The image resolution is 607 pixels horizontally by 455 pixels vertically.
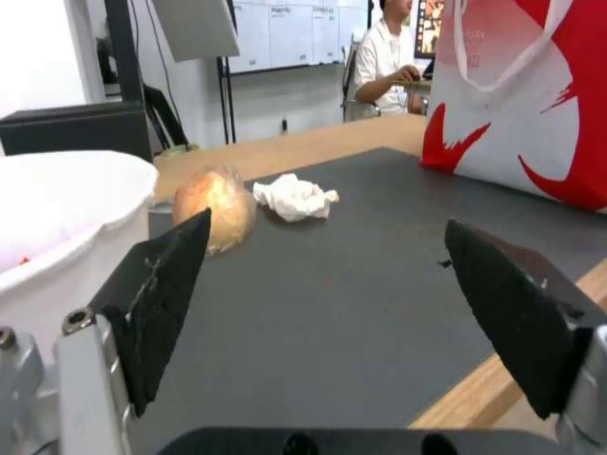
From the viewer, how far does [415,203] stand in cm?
41.5

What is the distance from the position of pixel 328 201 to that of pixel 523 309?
0.935 feet

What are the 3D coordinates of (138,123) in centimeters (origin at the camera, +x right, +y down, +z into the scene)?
(-29.2, -14.0, 54.1)

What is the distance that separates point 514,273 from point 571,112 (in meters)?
0.353

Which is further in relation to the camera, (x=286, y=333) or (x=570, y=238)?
(x=570, y=238)

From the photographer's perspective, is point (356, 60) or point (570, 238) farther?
point (356, 60)

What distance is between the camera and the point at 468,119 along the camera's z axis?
0.430 metres

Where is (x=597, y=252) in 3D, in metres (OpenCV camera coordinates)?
(0.295, 0.018, 0.304)

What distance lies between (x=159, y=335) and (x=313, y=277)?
0.210m

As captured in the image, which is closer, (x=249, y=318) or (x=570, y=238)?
(x=249, y=318)

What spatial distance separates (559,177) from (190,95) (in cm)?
283.9

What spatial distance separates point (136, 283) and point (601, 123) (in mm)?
443

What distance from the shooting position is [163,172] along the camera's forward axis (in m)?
0.601

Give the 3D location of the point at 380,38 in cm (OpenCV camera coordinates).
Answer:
(54.3, -99.4, 212.2)

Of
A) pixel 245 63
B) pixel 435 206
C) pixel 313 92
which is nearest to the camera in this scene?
pixel 435 206

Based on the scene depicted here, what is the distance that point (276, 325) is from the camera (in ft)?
0.794

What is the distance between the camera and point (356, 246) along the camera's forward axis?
331mm

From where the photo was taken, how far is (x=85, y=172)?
0.264 meters

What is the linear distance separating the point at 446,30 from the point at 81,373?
1.621 ft

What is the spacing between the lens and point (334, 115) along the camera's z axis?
354.1cm

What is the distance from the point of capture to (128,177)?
9.52 inches

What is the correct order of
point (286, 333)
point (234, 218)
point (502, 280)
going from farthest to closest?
point (234, 218)
point (286, 333)
point (502, 280)

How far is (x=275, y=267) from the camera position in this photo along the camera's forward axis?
1.000 ft
